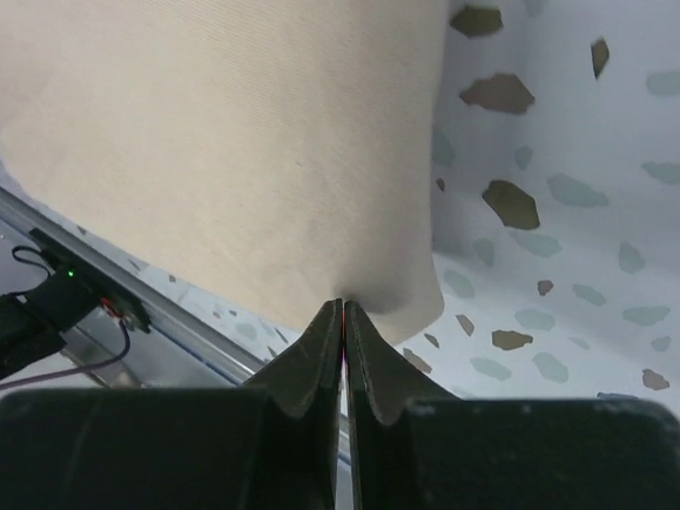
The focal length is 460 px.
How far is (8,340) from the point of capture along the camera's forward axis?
0.48 m

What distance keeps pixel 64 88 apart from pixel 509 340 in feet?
0.65

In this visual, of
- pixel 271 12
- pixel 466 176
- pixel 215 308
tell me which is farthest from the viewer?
pixel 215 308

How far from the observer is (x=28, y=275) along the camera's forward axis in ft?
2.73

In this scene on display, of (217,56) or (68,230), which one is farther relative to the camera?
(68,230)

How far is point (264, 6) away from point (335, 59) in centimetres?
1.9

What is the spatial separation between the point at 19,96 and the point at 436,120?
17.0 centimetres

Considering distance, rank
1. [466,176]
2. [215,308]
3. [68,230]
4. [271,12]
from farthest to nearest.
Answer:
[68,230], [215,308], [466,176], [271,12]

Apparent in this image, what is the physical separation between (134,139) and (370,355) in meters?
0.12

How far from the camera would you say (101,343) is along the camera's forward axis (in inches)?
35.49

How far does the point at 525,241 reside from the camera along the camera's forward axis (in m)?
0.16

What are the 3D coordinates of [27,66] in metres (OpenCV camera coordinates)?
(-0.117, -0.071, 0.173)

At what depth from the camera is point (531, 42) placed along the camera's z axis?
0.11 metres

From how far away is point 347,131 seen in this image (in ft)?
0.37

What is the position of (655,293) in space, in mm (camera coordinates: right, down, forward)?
(97, 12, 139)

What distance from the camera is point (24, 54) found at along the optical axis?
168 millimetres

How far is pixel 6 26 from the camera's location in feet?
0.54

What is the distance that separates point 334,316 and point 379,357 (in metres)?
0.03

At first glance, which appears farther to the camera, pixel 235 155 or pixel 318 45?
pixel 235 155

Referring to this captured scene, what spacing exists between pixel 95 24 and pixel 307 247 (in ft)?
0.29

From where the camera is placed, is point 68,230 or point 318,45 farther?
point 68,230

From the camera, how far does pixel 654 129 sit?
4.34 inches

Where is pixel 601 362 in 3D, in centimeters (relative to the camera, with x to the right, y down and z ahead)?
(9.9, 4.0, 17.1)
